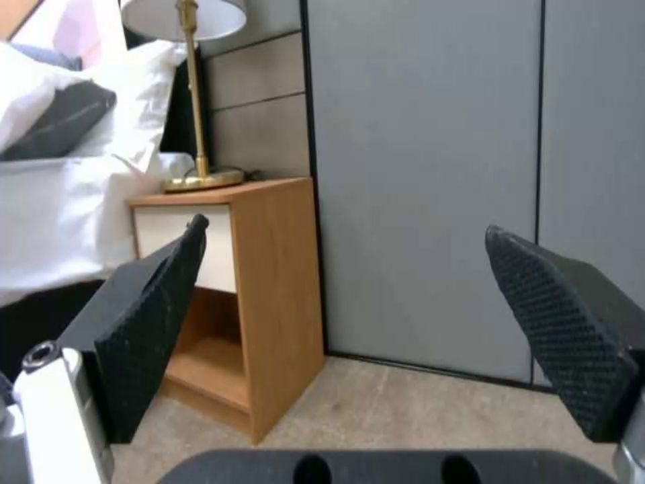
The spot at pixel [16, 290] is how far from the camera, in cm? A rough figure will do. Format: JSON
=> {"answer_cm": 62}
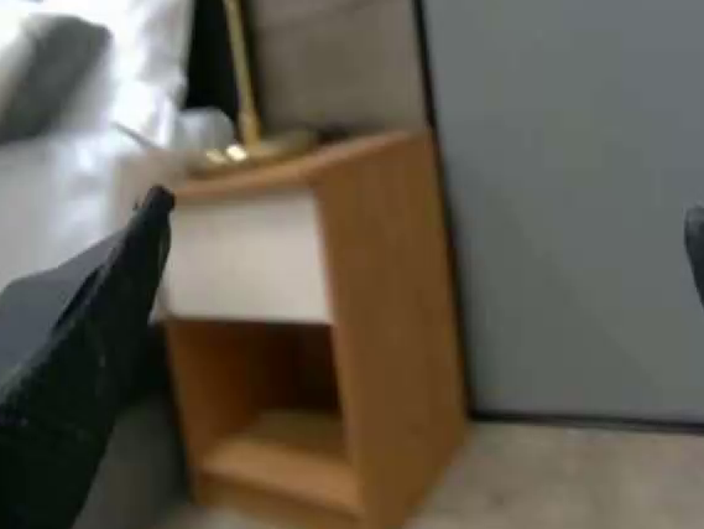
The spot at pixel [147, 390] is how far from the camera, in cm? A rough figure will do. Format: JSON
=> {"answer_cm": 105}
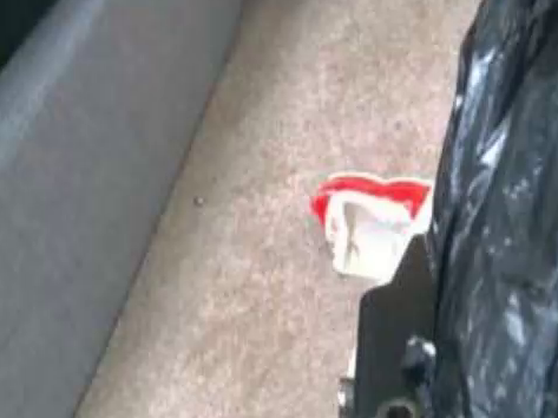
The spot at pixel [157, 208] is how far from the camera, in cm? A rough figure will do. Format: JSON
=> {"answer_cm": 61}
